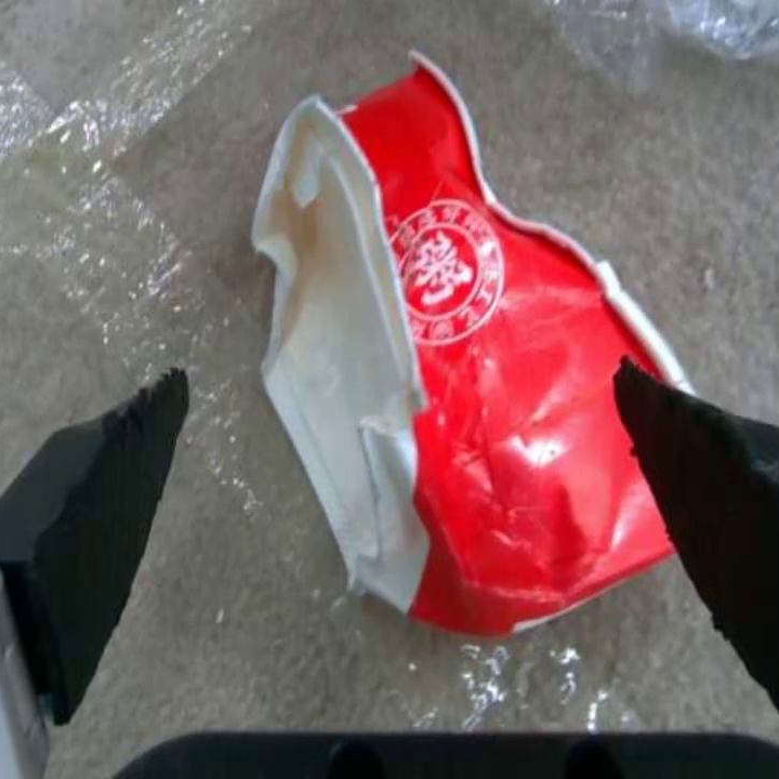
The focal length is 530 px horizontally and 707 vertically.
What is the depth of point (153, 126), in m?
0.236
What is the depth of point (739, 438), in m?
0.089
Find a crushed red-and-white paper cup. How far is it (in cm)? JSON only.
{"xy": [480, 410], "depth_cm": 14.0}
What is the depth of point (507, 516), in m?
0.127
